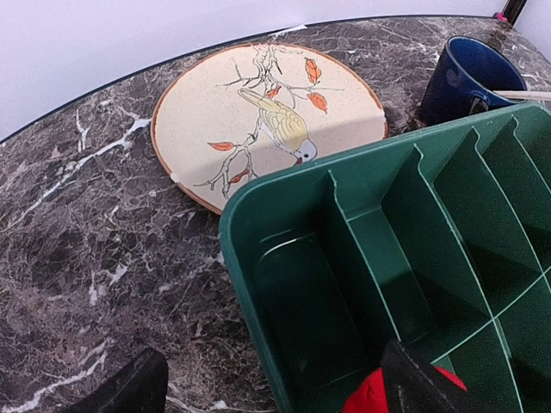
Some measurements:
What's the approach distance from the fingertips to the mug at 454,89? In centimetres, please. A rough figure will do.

approximately 17 centimetres

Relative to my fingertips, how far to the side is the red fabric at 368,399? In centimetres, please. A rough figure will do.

right: 4 centimetres

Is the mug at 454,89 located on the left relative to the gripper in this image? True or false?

false

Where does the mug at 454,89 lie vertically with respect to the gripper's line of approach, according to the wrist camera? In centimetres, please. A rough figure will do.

up: 9 centimetres

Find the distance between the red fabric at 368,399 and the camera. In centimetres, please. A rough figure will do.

approximately 10 centimetres

